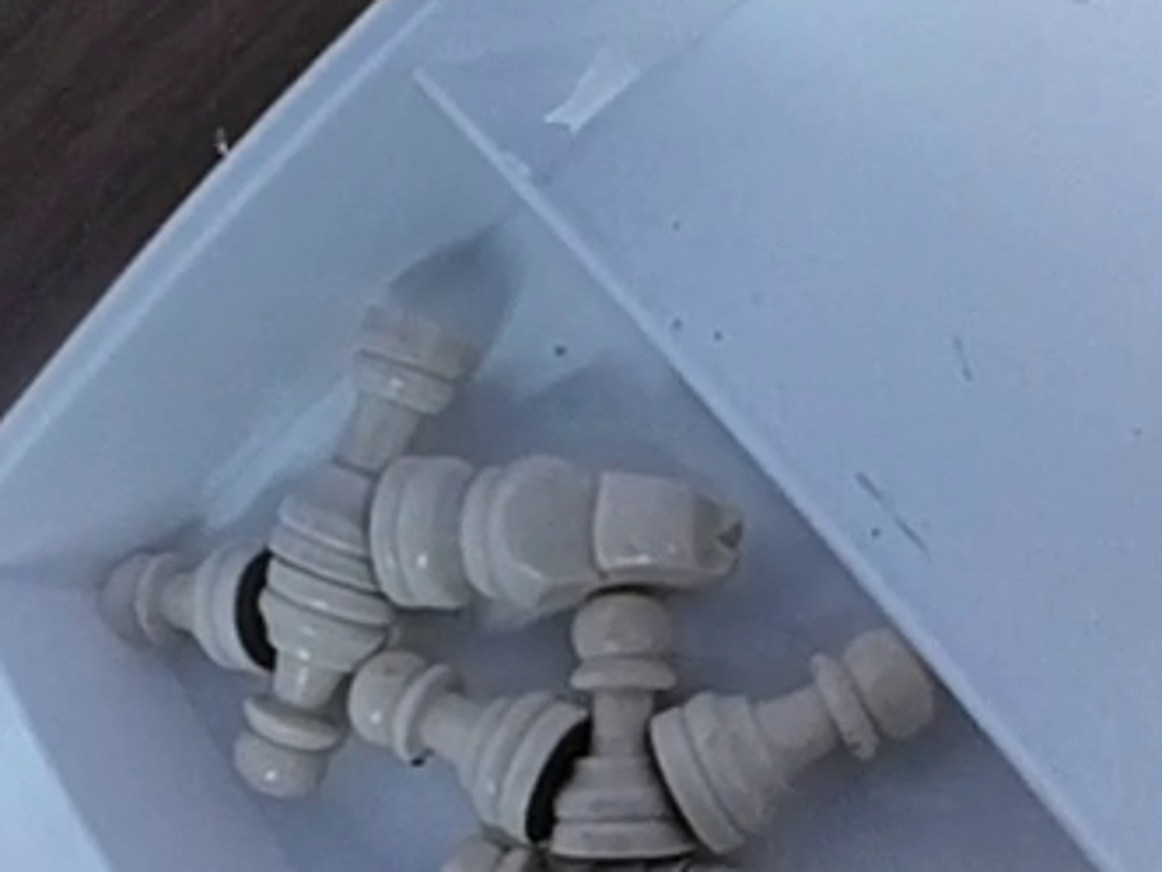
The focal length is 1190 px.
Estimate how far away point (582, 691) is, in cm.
12.5
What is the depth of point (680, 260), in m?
0.136
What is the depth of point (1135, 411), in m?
0.118
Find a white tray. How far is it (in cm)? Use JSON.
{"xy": [1090, 131], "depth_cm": 12.3}
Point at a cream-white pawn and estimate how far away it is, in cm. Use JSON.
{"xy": [729, 754], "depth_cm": 11.3}
